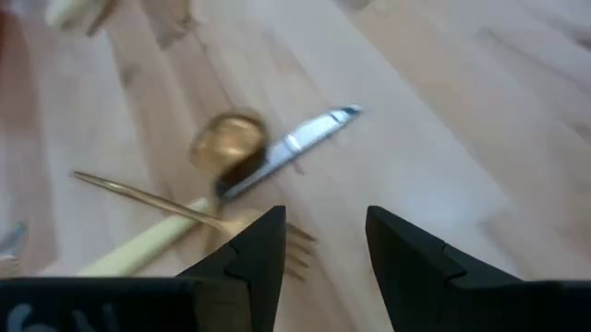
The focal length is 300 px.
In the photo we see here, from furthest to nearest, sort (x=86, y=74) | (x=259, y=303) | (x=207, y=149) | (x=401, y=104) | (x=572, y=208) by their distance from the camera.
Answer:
(x=86, y=74), (x=207, y=149), (x=401, y=104), (x=572, y=208), (x=259, y=303)

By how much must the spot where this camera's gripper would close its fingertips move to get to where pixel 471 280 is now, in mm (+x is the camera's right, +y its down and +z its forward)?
(23, 4, -52)

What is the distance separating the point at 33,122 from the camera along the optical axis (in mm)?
274

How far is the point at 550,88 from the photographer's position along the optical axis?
148mm

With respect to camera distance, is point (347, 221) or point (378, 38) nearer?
point (347, 221)

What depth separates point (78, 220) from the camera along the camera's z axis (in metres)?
0.219

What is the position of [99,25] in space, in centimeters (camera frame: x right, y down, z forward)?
(-19.7, -13.9, 28.9)

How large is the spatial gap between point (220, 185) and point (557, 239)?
175 mm

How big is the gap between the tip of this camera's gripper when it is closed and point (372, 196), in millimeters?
58

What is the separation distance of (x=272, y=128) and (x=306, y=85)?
36 millimetres

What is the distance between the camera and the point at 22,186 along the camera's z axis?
251mm

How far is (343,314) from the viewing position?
5.75 inches

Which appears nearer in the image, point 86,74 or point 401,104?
point 401,104

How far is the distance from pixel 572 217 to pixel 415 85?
0.316 ft

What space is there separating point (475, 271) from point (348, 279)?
0.097 metres

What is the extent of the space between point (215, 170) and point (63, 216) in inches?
5.29

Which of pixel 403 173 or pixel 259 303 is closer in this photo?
pixel 259 303

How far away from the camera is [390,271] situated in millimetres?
84

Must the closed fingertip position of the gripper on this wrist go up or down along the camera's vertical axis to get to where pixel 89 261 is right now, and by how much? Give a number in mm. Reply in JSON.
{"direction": "down", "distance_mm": 47}

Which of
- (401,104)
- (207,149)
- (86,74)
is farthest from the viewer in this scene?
(86,74)

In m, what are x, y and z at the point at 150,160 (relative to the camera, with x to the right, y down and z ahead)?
(-0.108, -0.005, 0.216)

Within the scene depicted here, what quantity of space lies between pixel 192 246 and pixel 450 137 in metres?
0.161

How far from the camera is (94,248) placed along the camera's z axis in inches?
8.13

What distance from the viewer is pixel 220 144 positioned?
20.0cm

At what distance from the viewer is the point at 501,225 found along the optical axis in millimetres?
137

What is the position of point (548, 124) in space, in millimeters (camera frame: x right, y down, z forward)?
(121, -21, 143)

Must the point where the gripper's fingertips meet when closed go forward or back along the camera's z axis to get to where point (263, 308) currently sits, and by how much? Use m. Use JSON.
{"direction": "back", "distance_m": 0.038}
